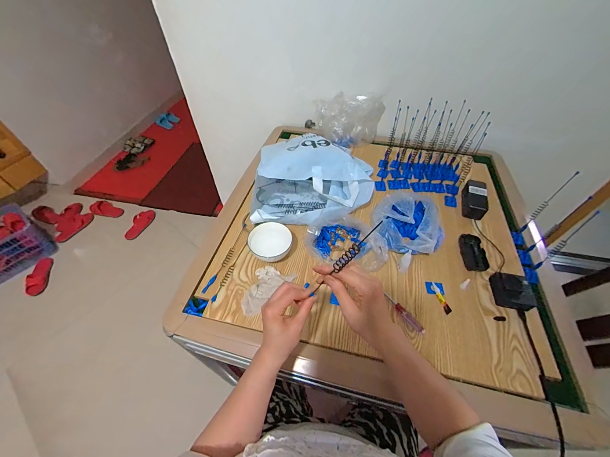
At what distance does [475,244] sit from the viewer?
694mm

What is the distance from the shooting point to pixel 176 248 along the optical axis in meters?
2.032

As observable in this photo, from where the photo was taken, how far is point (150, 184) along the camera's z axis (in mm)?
2222

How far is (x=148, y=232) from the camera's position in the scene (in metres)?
1.988

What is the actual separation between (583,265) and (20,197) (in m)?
3.724

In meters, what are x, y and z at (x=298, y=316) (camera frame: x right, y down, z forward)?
(-0.010, 0.131, 0.384)

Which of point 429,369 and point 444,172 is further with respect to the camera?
point 444,172

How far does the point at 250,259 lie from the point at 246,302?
0.396ft

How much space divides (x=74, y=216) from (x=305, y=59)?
191.4 cm

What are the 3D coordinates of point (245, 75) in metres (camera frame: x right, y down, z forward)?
(-0.272, -0.693, 1.162)

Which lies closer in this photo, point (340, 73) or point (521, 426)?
point (521, 426)

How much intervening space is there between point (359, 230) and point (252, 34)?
0.974 metres

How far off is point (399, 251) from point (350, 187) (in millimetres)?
241

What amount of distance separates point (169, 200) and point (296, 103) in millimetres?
1412

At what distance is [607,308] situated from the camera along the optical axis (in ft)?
2.190

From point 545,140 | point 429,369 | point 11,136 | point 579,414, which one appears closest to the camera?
point 429,369

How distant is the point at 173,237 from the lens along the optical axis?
205.0cm

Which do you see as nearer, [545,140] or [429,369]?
[429,369]

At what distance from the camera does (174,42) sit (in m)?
1.045

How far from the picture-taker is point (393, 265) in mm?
670

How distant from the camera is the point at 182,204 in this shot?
213.7 centimetres

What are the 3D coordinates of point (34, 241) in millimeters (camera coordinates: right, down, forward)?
(-1692, 81, 1603)

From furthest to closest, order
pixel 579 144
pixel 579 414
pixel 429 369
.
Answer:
pixel 579 144 → pixel 579 414 → pixel 429 369
